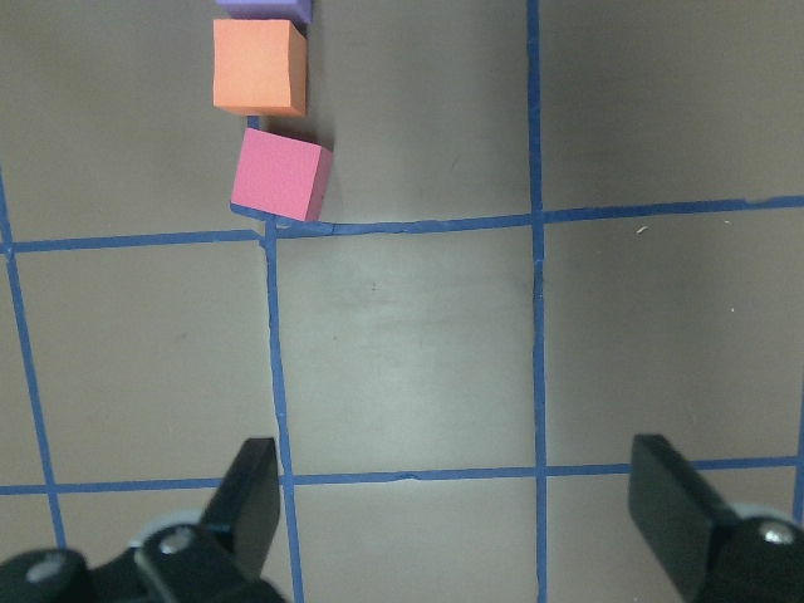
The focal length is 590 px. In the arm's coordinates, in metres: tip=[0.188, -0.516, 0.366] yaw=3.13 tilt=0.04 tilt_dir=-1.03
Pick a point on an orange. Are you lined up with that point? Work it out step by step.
Orange: pixel (260, 67)
Where the gripper would land: (443, 272)
Error right in the image ≈ -0.135 m
Error up in the image ≈ 0.163 m
Image right, in the arm's axes = (cos(yaw), sin(yaw)) = (cos(3.13), sin(3.13)) = (-1.000, 0.012)
Image up, in the arm's axes = (-sin(yaw), cos(yaw)) = (-0.012, -1.000)
Move = error right × image right + error up × image up = -0.135 × (-1.000, 0.012) + 0.163 × (-0.012, -1.000) = (0.133, -0.165) m
Target = tip + move = (0.188, -0.516) + (0.133, -0.165) = (0.321, -0.681) m
Distance to move = √(0.133² + (-0.165)²) = 0.212 m
Lined up (within 0.02 m)? 0.212 ≥ 0.02, so no
